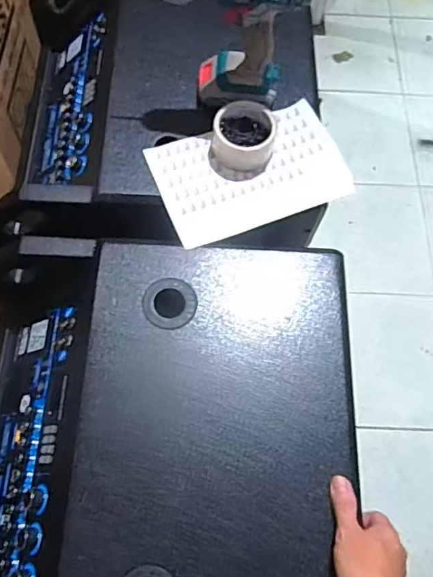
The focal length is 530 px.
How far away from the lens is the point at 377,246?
66.65 inches

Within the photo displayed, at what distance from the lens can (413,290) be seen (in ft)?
5.368

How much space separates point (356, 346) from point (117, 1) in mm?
1205

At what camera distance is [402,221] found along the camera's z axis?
67.94 inches

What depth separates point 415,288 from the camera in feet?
5.365

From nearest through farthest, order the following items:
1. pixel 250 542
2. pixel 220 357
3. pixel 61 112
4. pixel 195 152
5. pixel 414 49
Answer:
1. pixel 250 542
2. pixel 220 357
3. pixel 195 152
4. pixel 61 112
5. pixel 414 49

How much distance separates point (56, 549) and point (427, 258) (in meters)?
1.411

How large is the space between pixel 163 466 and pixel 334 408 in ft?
0.692

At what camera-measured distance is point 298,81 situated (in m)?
0.815

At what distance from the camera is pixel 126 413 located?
2.005ft

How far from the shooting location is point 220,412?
621mm

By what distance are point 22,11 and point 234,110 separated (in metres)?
0.663

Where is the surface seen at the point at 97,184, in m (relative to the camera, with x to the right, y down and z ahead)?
(-0.168, -0.147, 0.735)

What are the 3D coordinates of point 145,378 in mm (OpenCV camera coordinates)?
(-86, 108, 630)

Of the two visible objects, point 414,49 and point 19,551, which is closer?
point 19,551

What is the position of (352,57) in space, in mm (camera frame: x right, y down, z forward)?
(505, -867, 1972)

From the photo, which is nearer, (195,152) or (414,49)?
(195,152)

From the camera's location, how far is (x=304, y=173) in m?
0.752

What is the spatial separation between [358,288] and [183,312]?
1.135 metres

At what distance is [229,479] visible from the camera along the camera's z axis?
59.4 cm

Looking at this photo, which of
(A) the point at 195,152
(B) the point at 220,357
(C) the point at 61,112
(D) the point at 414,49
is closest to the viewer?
(B) the point at 220,357

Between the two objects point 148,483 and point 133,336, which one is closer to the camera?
point 148,483

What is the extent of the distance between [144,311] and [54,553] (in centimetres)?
28.7
